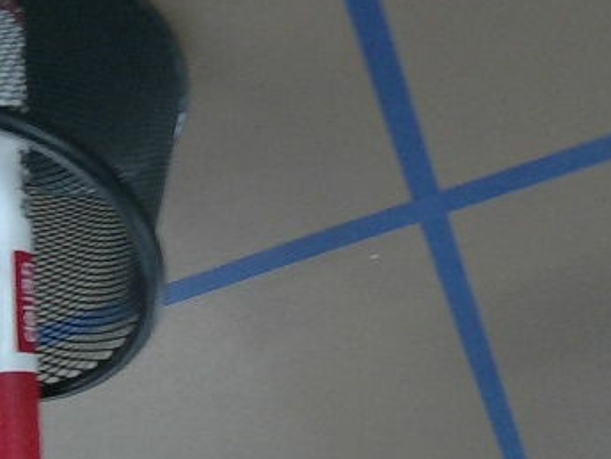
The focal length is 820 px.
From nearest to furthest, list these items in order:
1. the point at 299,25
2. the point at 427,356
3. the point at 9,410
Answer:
the point at 9,410, the point at 299,25, the point at 427,356

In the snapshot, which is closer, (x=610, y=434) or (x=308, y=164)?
(x=308, y=164)

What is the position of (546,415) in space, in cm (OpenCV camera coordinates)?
(10.4, 8.1, 36.4)

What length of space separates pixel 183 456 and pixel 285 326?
0.10m

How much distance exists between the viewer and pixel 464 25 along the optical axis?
260 millimetres

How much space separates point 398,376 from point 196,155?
133 mm

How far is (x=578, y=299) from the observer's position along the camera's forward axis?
324 millimetres

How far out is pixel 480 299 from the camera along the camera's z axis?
1.063 feet

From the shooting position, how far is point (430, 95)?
27.3 centimetres

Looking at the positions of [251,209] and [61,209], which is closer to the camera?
[61,209]

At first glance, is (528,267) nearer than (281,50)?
No

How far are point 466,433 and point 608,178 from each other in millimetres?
137

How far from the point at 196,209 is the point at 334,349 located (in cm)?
8.8

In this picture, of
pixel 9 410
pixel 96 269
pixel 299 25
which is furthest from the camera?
pixel 299 25

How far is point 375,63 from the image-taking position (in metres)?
0.27

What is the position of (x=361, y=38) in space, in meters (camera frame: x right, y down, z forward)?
(0.017, -0.058, 0.262)

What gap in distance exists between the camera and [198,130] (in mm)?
281

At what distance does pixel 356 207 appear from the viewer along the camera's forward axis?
0.30 meters

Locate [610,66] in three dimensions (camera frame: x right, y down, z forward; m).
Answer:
(0.092, -0.049, 0.267)

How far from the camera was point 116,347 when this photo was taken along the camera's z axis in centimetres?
20.6

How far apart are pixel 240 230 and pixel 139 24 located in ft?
0.28

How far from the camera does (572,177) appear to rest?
0.29 meters

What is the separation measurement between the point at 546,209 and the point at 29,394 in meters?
0.19
